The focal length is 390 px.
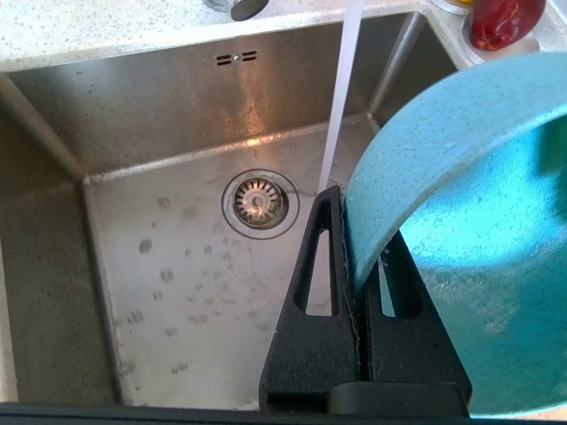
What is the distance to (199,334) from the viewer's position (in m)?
0.526

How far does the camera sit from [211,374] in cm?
50.3

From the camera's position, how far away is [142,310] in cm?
53.4

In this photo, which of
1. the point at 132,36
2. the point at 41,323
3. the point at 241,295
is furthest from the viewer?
the point at 241,295

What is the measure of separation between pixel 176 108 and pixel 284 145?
0.204m

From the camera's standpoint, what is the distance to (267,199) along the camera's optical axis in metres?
0.623

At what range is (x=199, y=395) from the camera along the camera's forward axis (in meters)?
0.490

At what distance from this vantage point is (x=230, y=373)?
1.658 ft

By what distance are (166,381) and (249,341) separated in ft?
0.373

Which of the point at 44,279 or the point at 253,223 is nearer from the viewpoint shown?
the point at 44,279

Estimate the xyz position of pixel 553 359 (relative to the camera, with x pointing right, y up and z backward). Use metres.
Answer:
(0.103, -0.056, -0.138)

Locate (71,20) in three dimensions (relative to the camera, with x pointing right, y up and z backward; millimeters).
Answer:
(-226, 205, -427)

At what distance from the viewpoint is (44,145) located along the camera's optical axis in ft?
1.546

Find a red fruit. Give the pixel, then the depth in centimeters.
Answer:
(502, 20), 40.5 centimeters

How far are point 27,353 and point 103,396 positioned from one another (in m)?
0.142

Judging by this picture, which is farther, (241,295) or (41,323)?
(241,295)

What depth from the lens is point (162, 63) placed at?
0.452m

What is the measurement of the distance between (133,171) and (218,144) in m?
0.134
